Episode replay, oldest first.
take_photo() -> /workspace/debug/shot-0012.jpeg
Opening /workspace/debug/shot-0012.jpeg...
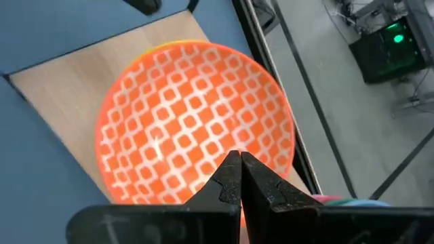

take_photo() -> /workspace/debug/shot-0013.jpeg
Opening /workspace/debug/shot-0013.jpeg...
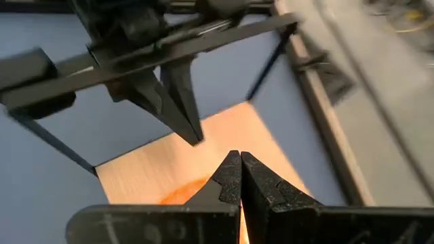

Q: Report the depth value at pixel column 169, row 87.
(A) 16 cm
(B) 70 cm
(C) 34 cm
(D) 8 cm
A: (A) 16 cm
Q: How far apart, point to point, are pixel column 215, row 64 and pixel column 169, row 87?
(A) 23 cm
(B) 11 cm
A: (A) 23 cm
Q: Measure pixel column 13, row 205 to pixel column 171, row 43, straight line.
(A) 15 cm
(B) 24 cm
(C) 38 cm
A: (B) 24 cm
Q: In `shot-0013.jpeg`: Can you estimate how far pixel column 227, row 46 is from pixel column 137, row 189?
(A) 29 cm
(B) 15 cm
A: (A) 29 cm
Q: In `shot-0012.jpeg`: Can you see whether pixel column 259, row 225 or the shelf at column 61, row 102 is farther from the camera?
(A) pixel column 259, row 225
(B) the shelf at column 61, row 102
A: (B) the shelf at column 61, row 102
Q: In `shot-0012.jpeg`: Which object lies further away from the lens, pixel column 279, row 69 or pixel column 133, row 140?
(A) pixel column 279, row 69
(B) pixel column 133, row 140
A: (A) pixel column 279, row 69
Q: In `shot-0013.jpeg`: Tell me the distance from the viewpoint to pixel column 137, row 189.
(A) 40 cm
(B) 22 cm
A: (B) 22 cm
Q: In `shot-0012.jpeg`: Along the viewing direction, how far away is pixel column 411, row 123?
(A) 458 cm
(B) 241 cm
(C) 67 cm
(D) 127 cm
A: (B) 241 cm
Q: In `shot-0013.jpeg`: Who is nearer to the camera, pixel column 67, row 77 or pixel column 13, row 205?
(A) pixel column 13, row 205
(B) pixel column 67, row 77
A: (B) pixel column 67, row 77
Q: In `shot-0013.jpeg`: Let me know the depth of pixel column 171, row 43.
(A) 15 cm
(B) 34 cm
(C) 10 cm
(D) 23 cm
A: (A) 15 cm
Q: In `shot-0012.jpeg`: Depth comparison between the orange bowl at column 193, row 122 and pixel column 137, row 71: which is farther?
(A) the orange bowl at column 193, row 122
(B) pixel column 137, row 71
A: (A) the orange bowl at column 193, row 122
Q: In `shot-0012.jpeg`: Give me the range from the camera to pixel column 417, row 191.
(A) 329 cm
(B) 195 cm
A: (B) 195 cm
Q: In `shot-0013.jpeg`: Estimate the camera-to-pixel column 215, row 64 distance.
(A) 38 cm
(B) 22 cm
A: (A) 38 cm
